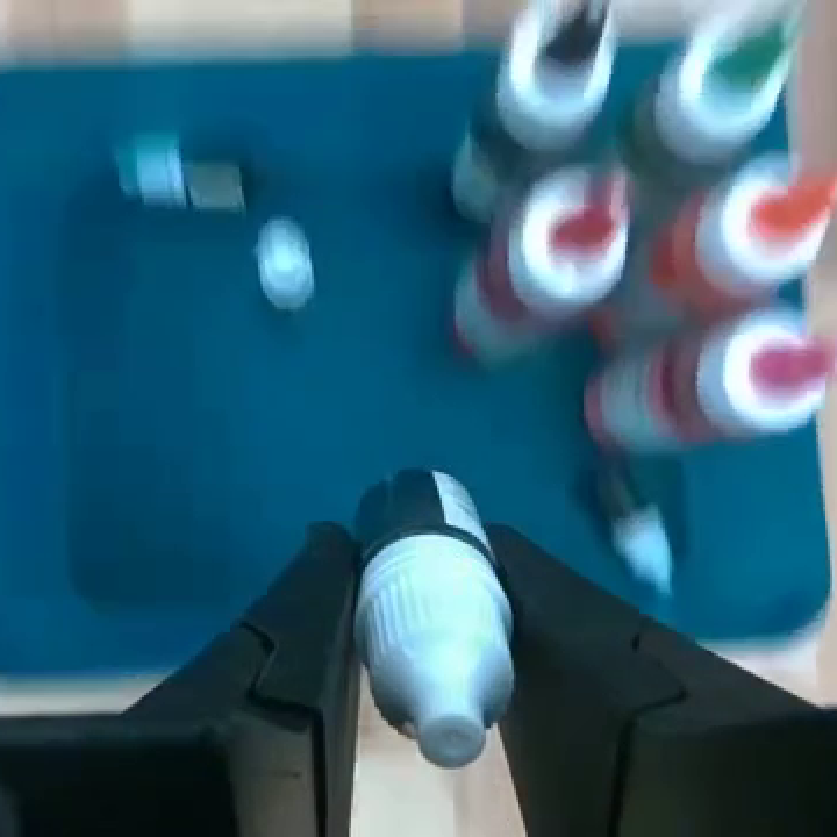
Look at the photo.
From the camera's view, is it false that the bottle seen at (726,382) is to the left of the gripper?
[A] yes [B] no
A

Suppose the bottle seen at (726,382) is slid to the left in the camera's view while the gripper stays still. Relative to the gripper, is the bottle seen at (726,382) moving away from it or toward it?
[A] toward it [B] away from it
A

